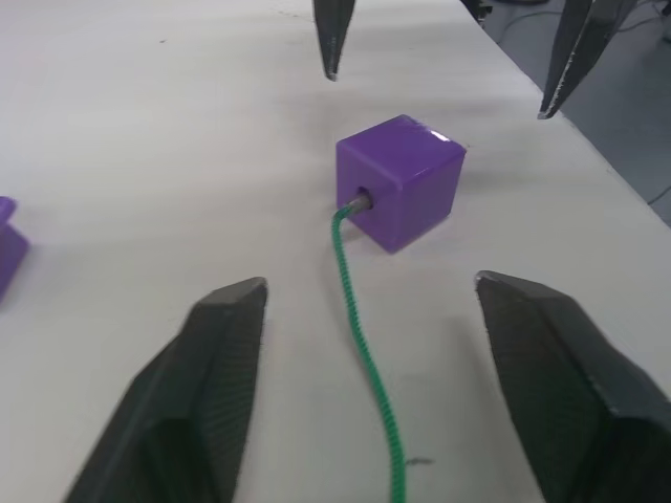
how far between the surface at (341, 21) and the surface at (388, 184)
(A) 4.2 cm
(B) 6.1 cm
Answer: B
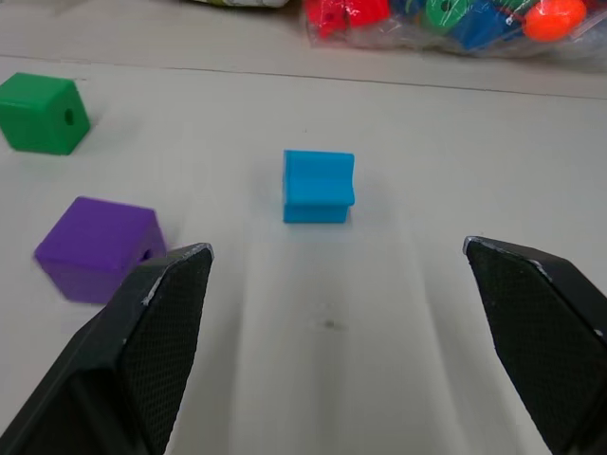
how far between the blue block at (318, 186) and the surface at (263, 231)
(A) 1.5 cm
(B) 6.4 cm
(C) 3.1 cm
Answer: C
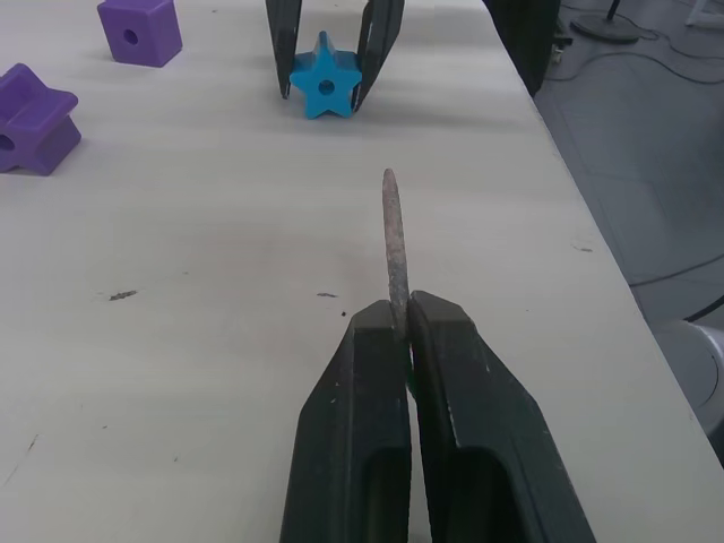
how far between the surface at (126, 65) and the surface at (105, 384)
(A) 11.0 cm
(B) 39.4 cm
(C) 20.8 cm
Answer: C
